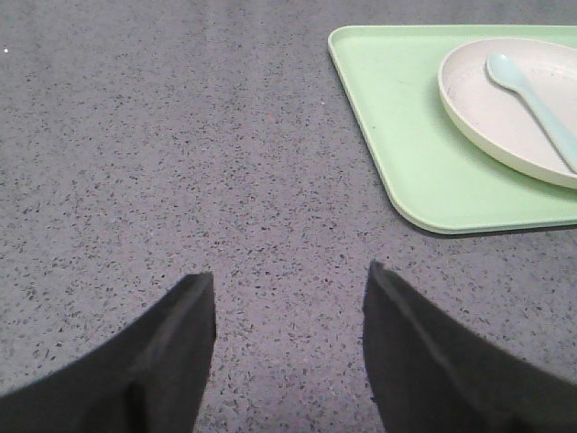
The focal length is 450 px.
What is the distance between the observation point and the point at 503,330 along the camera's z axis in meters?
0.259

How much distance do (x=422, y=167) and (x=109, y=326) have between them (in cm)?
23.9

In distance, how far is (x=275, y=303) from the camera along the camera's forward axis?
257 millimetres

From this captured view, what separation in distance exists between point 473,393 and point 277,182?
26.0 centimetres

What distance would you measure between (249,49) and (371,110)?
14.0 cm

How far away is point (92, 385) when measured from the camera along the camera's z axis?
0.068 metres

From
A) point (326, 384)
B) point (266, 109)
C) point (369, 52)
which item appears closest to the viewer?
point (326, 384)

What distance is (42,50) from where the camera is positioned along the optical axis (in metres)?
0.404

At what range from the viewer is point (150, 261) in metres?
0.269

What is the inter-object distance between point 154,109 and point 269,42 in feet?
0.494

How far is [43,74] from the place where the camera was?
380mm

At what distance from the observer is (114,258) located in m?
0.268

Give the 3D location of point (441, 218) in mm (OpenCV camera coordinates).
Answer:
(105, 1, 307)

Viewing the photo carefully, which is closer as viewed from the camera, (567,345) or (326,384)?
(326,384)

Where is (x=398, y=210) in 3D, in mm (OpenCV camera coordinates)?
(74, -4, 301)

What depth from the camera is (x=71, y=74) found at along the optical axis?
38.3 centimetres

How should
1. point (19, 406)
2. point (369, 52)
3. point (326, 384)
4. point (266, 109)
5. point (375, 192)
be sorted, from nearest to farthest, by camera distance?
point (19, 406) < point (326, 384) < point (375, 192) < point (266, 109) < point (369, 52)

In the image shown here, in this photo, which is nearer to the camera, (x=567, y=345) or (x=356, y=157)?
(x=567, y=345)

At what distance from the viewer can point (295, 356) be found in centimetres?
23.9

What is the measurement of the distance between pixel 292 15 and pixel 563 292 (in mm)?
378

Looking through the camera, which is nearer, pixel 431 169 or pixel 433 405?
pixel 433 405

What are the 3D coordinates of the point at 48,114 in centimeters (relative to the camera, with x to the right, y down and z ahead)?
(-18.5, -7.9, 34.8)

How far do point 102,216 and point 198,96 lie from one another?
0.467 ft
